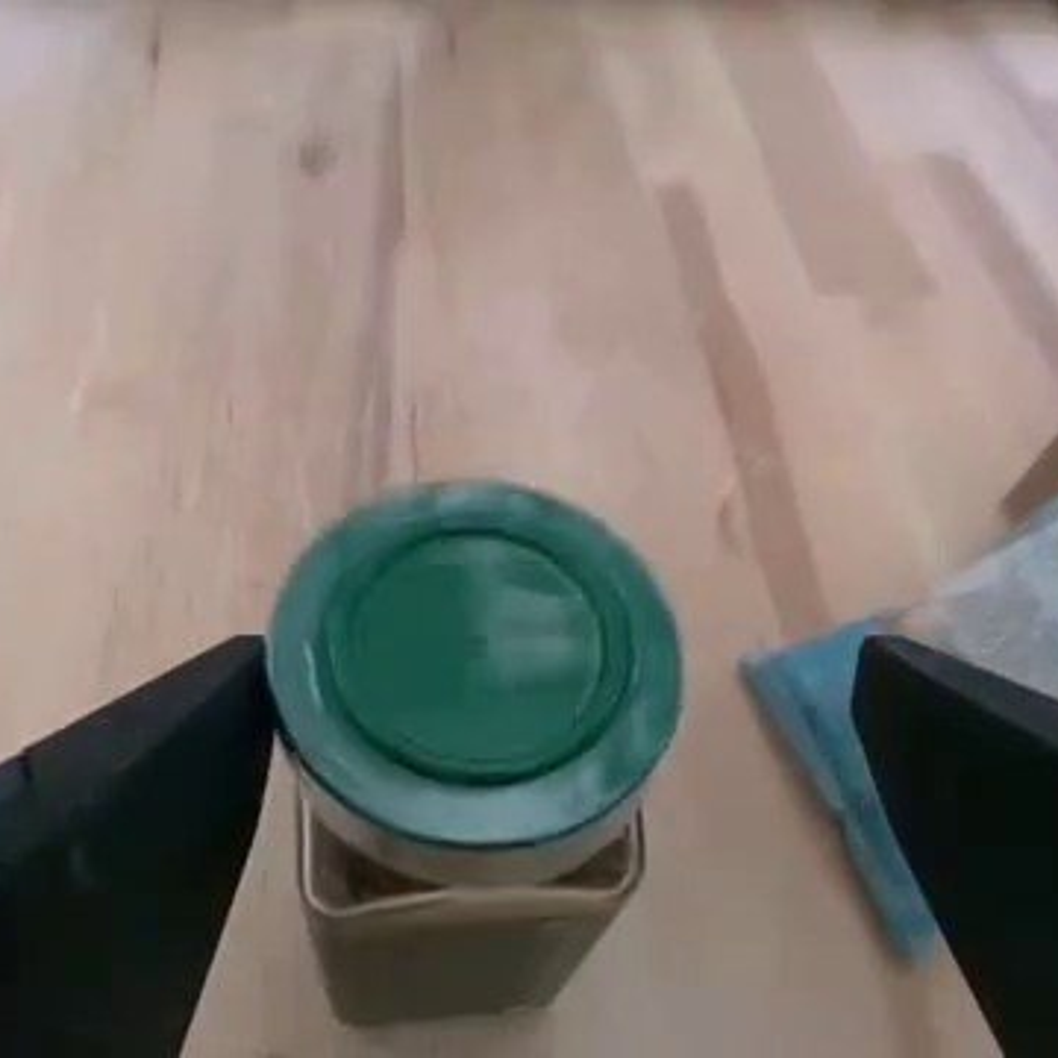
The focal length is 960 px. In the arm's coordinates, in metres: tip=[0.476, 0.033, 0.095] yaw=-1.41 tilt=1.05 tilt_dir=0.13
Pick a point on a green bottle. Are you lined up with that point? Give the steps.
Green bottle: pixel (474, 739)
Spot straight below the gripper: (577, 692)
Offset right in the picture ≈ -0.012 m
Offset up in the picture ≈ -0.010 m
Picture right, in the arm's axes = (cos(yaw), sin(yaw)) = (cos(-1.41), sin(-1.41)) = (0.160, -0.987)
Picture up, in the arm's axes = (-sin(yaw), cos(yaw)) = (0.987, 0.160)
Move = offset right × picture right + offset up × picture up = -0.012 × (0.160, -0.987) + (-0.010) × (0.987, 0.160) = (-0.012, 0.010) m
New position = tip + move = (0.476, 0.033) + (-0.012, 0.010) = (0.464, 0.043) m
Length of the move = √((-0.012)² + 0.010²) = 0.016 m
Lined up (within 0.02 m)? 0.016 < 0.02, so yes
